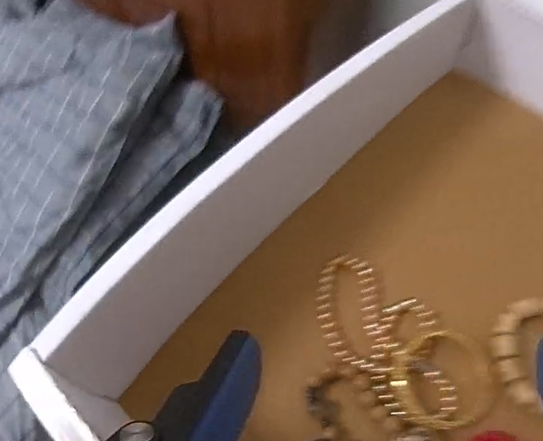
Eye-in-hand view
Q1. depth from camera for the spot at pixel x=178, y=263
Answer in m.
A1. 0.280 meters

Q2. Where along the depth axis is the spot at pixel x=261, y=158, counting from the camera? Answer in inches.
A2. 11.3 inches

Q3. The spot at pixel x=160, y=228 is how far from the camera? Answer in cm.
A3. 25.6 centimeters

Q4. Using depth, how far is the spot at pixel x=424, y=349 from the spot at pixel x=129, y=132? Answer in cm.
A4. 53.3 centimeters

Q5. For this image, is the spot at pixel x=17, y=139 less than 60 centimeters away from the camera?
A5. No

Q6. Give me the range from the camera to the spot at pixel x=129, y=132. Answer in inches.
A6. 26.3 inches

